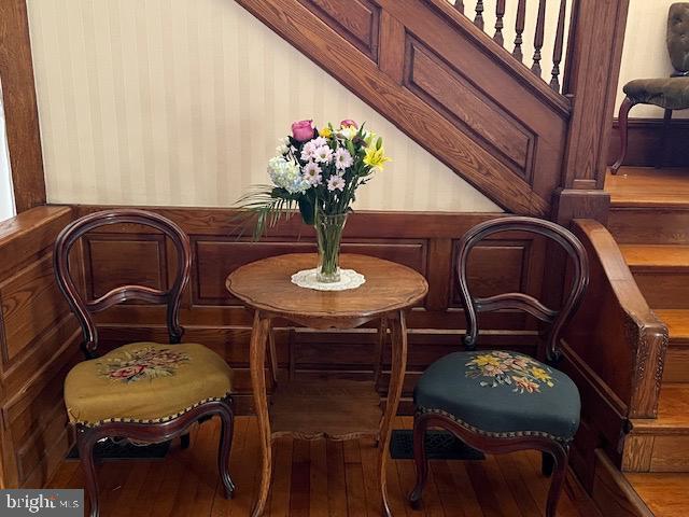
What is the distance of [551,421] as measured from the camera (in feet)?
6.19

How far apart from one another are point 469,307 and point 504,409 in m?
0.46

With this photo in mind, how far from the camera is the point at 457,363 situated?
2145 millimetres

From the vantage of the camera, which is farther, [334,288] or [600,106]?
[600,106]

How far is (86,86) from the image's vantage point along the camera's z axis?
240 centimetres

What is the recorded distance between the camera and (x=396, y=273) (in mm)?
2201

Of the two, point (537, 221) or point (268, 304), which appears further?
point (537, 221)

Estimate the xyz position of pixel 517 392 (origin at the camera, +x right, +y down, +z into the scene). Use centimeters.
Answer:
(55, 43, 195)

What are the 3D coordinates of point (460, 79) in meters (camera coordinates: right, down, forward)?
(0.45, -0.70, 2.40)

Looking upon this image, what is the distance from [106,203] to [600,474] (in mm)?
2135

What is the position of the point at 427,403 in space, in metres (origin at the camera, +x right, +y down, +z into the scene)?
(0.27, 0.48, 2.02)

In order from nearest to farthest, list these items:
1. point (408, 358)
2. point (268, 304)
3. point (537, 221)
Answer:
point (268, 304), point (537, 221), point (408, 358)

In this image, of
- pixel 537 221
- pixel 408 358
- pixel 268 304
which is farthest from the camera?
pixel 408 358

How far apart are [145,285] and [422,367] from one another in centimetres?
123

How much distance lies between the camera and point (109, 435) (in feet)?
6.36

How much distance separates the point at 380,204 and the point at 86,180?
120 cm

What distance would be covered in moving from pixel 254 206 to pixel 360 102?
1.93 ft

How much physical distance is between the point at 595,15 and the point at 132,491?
8.00ft

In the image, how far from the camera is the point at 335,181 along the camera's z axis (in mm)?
1881

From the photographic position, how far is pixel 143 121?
7.96 ft

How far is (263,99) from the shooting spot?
2.42 m

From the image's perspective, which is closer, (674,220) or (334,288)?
(334,288)

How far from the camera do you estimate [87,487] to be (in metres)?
1.98
